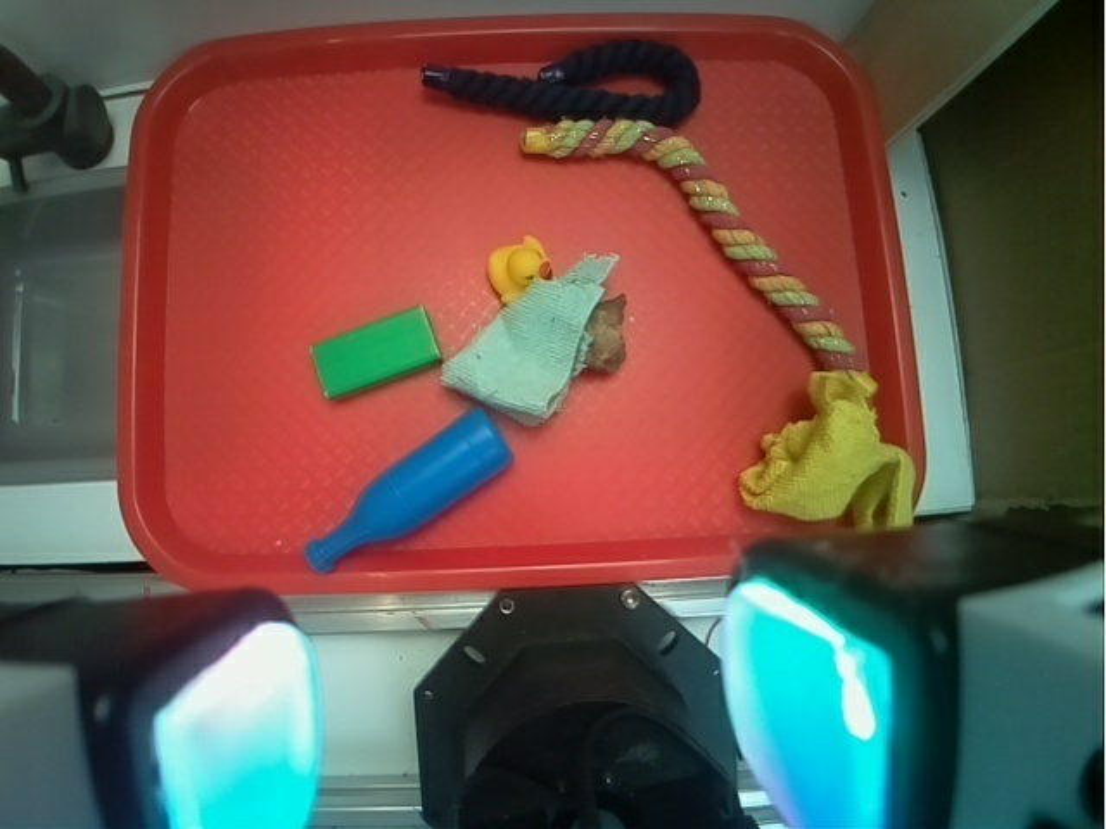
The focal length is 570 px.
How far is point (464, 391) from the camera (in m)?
0.272
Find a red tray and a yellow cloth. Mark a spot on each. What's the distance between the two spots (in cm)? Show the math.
Red tray: pixel (227, 156), depth ≈ 30.4 cm
Yellow cloth: pixel (830, 456), depth ≈ 23.8 cm
Offset in the image plane ≈ 33.6 cm
Depth offset = 30.4 − 23.8 = 6.6 cm
Distance = √(offset in the image plane² + depth offset²) = √(33.6² + 6.6²) = 34.2 cm
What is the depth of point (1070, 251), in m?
0.230
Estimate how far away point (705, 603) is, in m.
0.290
